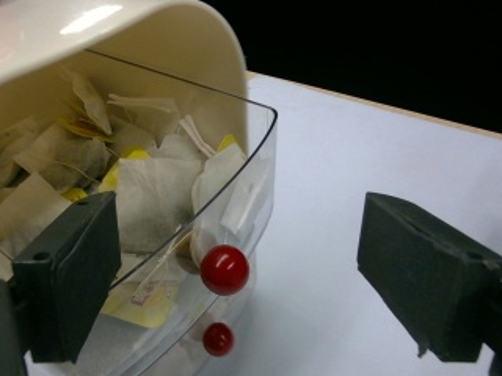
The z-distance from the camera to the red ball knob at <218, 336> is eighteen centimetres.
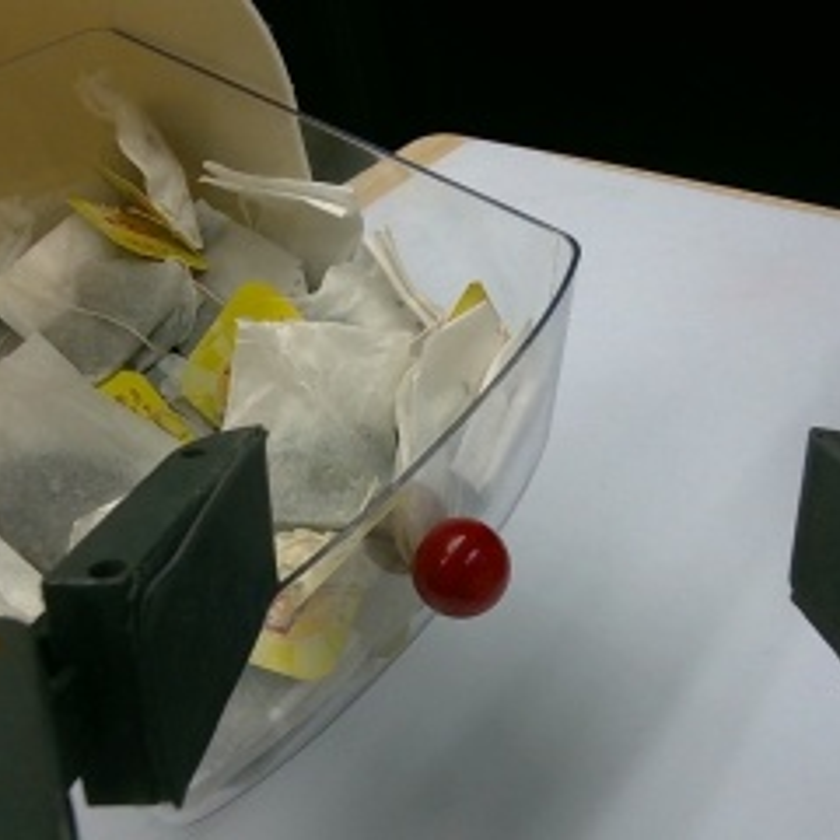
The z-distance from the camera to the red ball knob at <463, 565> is thirteen centimetres.
